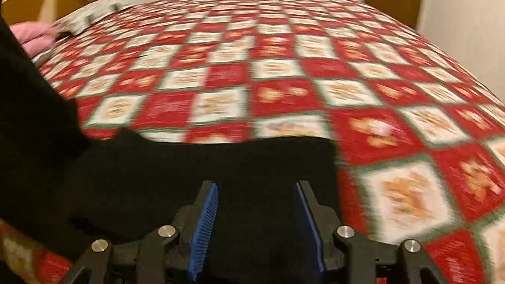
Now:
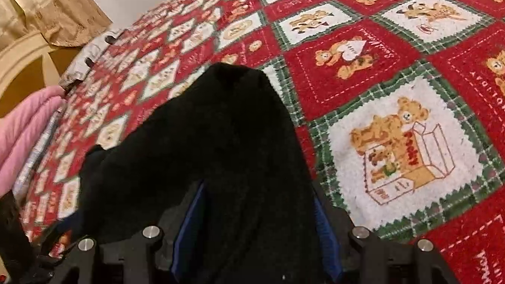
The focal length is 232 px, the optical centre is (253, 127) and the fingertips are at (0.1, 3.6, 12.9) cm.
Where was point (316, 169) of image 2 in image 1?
[353, 199]
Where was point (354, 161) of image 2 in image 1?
[381, 200]
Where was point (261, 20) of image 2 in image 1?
[301, 71]
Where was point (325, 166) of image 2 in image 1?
[360, 199]
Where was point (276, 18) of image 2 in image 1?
[314, 75]
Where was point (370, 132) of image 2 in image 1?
[392, 185]
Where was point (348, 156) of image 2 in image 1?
[377, 196]
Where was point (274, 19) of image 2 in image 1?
[312, 75]
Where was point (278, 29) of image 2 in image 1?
[318, 86]
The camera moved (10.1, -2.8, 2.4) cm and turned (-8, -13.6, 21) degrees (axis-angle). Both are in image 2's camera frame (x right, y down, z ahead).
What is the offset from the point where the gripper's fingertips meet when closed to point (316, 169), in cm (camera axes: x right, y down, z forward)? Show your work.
Match in image 1: (353, 199)
Lens distortion: too large to triangulate
Estimated depth ≈ 12.5 cm
Right of the camera = (x − centre x) × depth ÷ focal length = (316 − 253) × 12.5 ÷ 232 = 3.4 cm
Down from the camera = (y − centre y) × depth ÷ focal length = (169 − 127) × 12.5 ÷ 232 = 2.3 cm
Offset = (right, down, depth) − fingertips = (3.4, 2.3, 12.5) − (0.1, 3.6, 12.9) = (3.3, -1.3, -0.4) cm
Would closing now pinch that exact spot? maybe
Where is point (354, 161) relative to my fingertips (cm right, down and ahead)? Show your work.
Match in image 1: (381, 200)
Lens distortion: too large to triangulate
Estimated depth ≈ 11.4 cm
Right of the camera ≈ 5.4 cm
Down from the camera ≈ 1.8 cm
Offset = (right, down, depth) − fingertips = (5.4, 1.8, 11.4) − (0.1, 3.6, 12.9) = (5.3, -1.8, -1.5) cm
Would closing now pinch that exact spot? no
